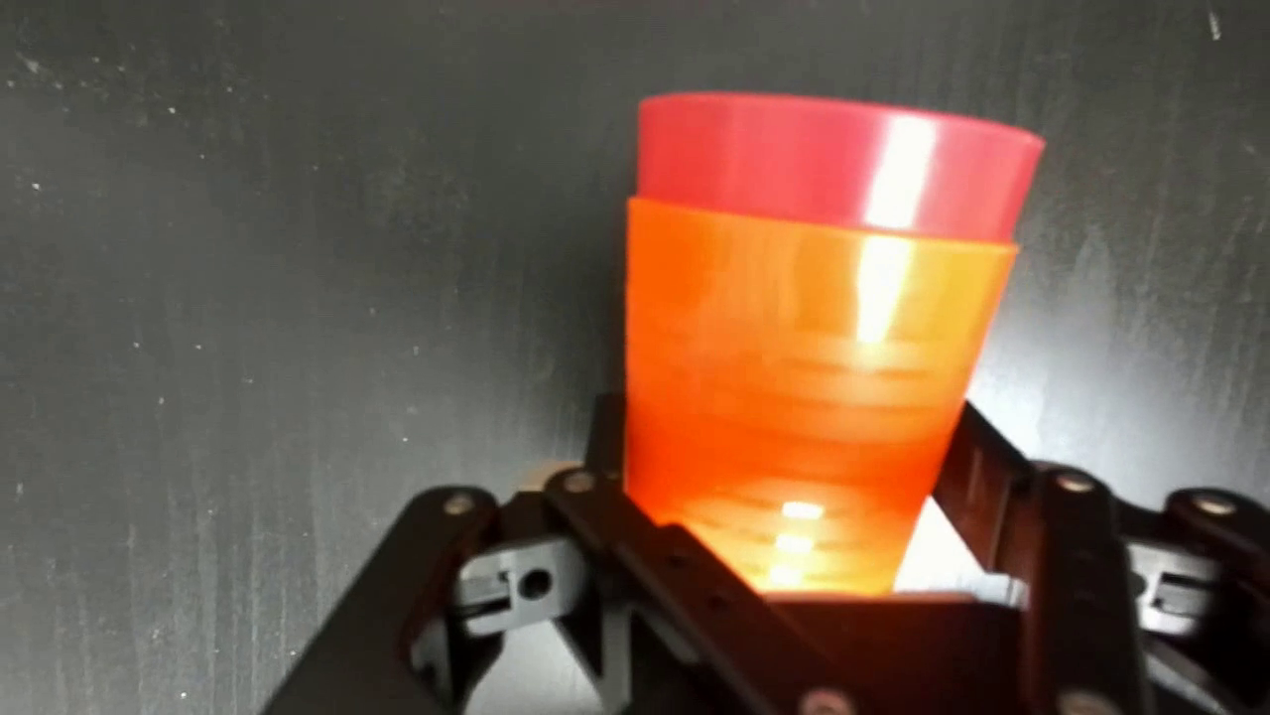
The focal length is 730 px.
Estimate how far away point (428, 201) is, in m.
0.186
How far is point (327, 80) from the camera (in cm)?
18.3
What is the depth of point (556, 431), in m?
0.192
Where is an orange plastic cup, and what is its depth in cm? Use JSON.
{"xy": [809, 326], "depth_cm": 11.7}
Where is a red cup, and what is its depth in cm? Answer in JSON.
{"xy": [848, 165], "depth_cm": 10.9}
